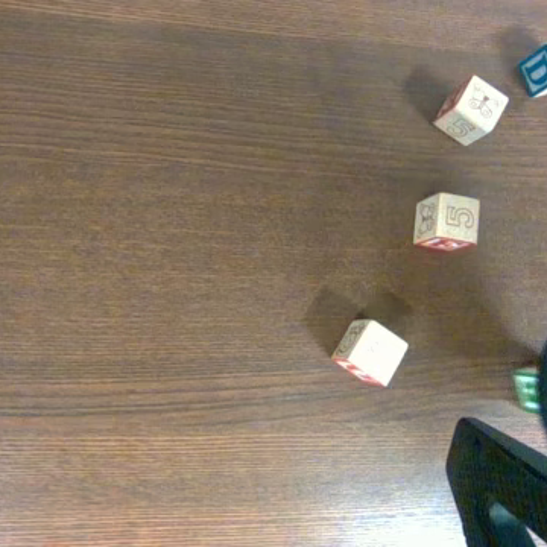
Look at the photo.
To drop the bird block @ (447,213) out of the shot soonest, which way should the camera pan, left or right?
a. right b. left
b.
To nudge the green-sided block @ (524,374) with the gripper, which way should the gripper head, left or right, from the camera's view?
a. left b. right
b.
